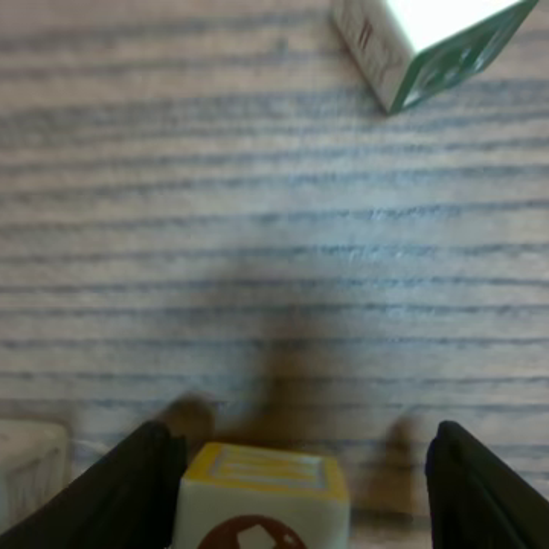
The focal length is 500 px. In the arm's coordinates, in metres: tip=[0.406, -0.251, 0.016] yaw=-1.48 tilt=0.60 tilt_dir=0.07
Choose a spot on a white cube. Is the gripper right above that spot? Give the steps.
White cube: at (263, 496)
Spot straight below the gripper: (284, 450)
Error right in the image ≈ -0.003 m
Error up in the image ≈ -0.004 m
Image right, in the arm's axes = (cos(yaw), sin(yaw)) = (cos(-1.48), sin(-1.48)) = (0.091, -0.996)
Image up, in the arm's axes = (-sin(yaw), cos(yaw)) = (0.996, 0.091)
Move = error right × image right + error up × image up = -0.003 × (0.091, -0.996) + (-0.004) × (0.996, 0.091) = (-0.004, 0.003) m
New position = tip + move = (0.406, -0.251) + (-0.004, 0.003) = (0.402, -0.248) m
Distance to move = √((-0.004)² + 0.003²) = 0.005 m
Lined up (within 0.02 m)? 0.005 < 0.02, so yes
